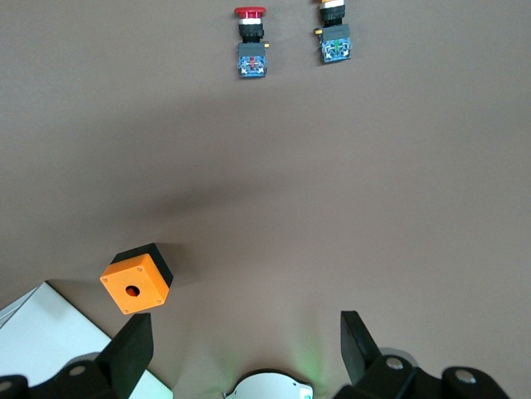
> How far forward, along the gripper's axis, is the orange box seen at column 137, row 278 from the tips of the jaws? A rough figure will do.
31 cm
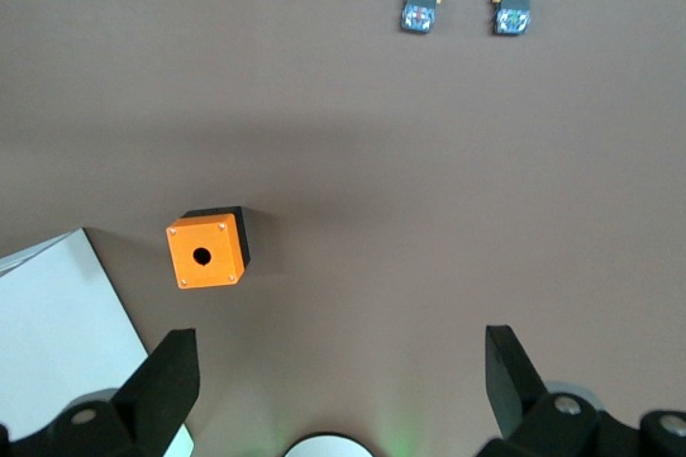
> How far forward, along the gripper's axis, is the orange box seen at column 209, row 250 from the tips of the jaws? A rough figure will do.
40 cm
